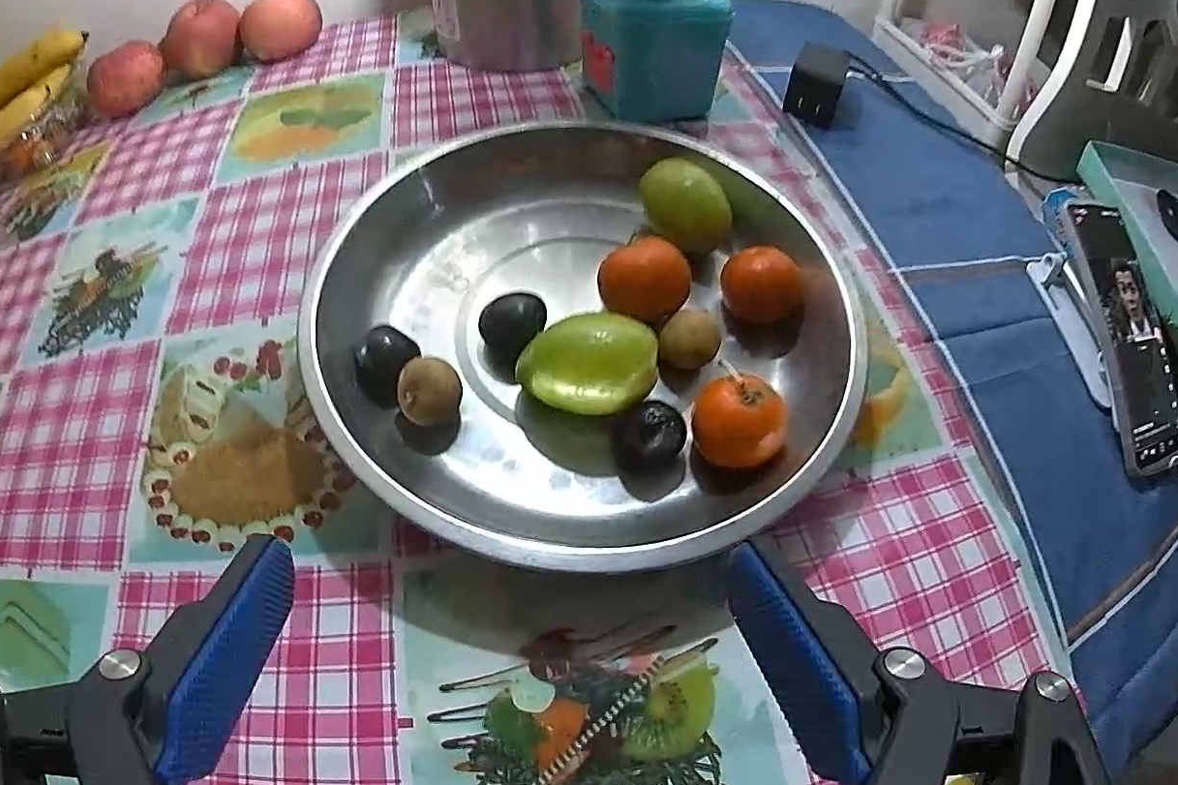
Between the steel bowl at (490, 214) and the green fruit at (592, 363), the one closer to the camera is the green fruit.
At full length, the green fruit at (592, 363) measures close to 5.2 centimeters.
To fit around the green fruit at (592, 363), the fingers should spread 3.7 centimeters.
